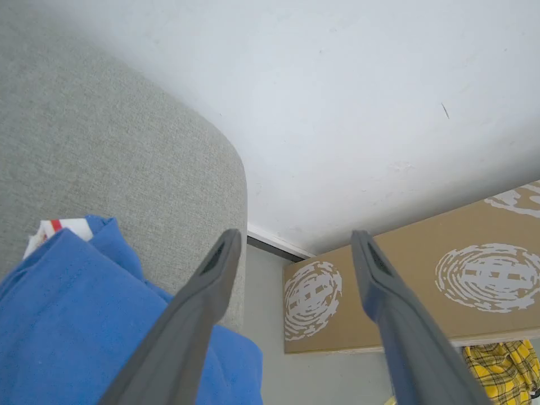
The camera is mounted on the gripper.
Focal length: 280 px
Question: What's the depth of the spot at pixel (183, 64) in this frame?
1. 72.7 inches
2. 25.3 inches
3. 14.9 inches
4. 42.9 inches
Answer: 3

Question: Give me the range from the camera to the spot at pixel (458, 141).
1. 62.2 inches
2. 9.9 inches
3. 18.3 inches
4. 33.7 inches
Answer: 3

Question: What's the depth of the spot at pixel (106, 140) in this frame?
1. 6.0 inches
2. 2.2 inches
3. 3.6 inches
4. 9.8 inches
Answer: 4

